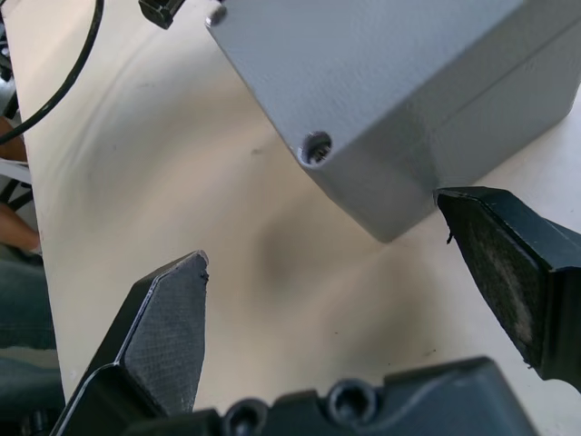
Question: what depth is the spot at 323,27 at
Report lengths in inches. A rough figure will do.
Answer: About 3 inches.

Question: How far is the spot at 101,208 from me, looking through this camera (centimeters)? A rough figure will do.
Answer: About 23 centimeters.

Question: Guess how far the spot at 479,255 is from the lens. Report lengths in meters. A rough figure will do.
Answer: About 0.08 meters.

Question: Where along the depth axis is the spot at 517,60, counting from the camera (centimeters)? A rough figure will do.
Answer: About 8 centimeters.

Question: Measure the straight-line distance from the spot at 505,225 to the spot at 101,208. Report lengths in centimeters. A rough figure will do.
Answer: About 23 centimeters.

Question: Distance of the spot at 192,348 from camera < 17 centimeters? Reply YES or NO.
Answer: YES.

